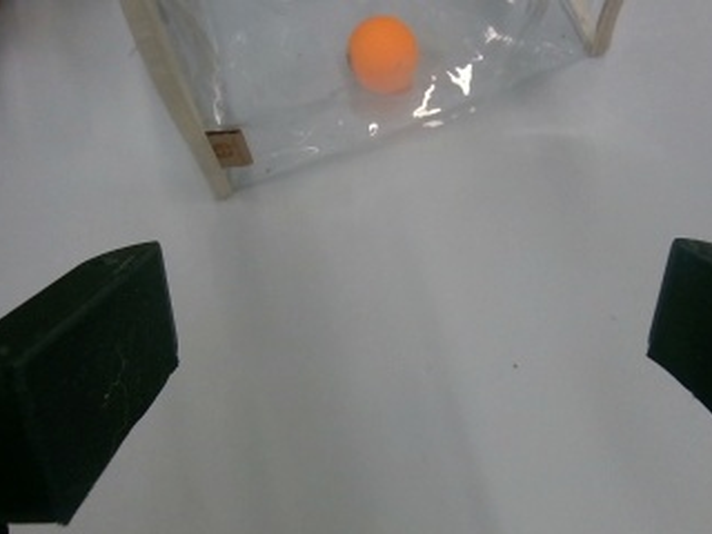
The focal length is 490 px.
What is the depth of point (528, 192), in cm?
27.6
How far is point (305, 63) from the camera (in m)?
0.302
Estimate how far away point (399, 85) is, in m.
0.290
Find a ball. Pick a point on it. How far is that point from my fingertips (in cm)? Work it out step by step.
Where the fingertips would meet: pixel (415, 294), depth ≈ 11.2 cm
Ball: pixel (386, 50), depth ≈ 27.3 cm
Forward = object depth - fingertip depth = 27.3 - 11.2 = 16.1 cm
Right of the fingertips ≈ -0.4 cm
Down from the fingertips ≈ -12.9 cm
Total distance = √(forward² + right² + down²) = √(16.1² + (-0.4)² + (-12.9)²) = 20.6 cm
